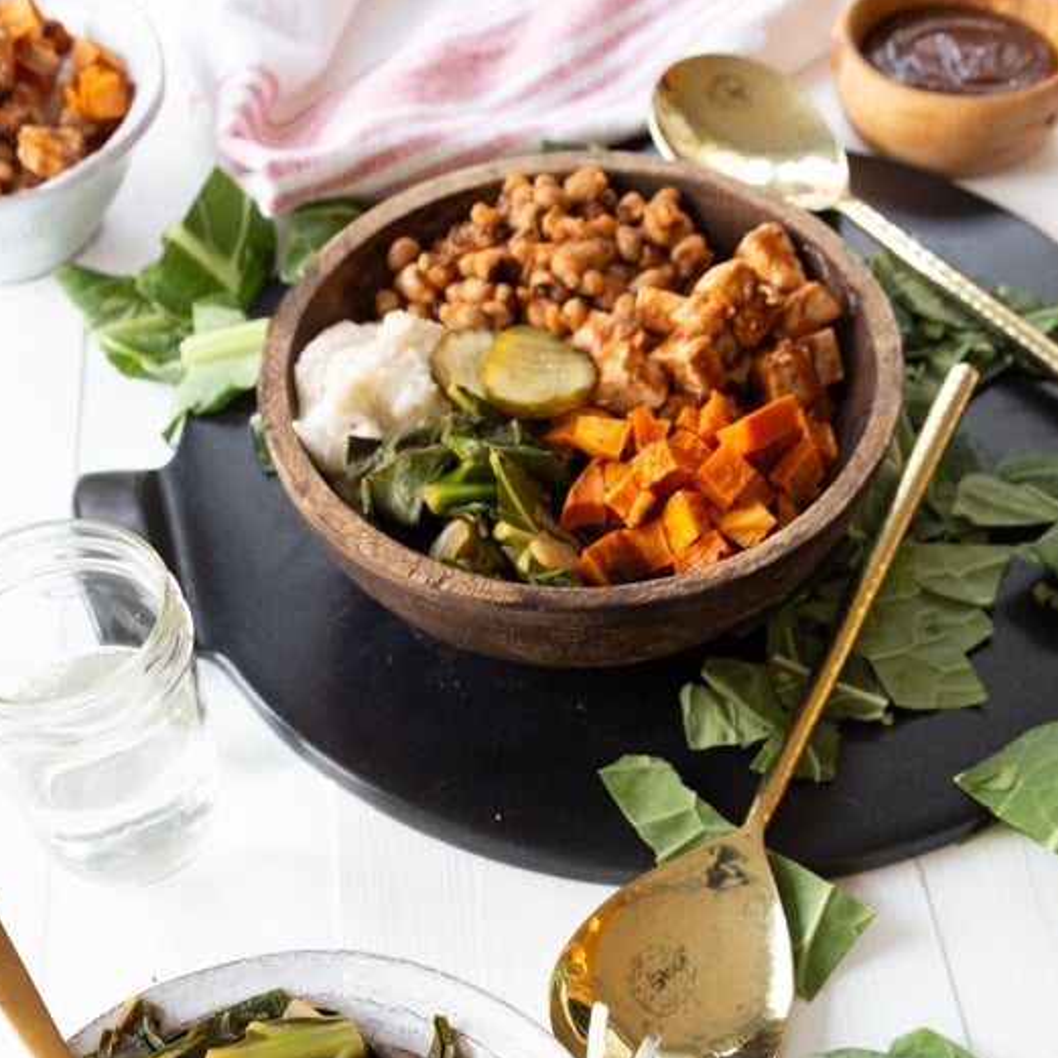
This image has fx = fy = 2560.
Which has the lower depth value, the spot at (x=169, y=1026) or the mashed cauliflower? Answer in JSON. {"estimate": "spot at (x=169, y=1026)"}
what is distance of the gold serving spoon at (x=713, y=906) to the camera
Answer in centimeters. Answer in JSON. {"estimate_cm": 67.3}
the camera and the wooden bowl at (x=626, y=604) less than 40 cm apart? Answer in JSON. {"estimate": false}
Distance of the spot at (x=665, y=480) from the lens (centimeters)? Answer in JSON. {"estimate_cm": 70.1}
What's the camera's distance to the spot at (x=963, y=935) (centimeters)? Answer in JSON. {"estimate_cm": 68.9}
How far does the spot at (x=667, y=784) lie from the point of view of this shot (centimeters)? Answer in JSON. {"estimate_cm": 70.4}
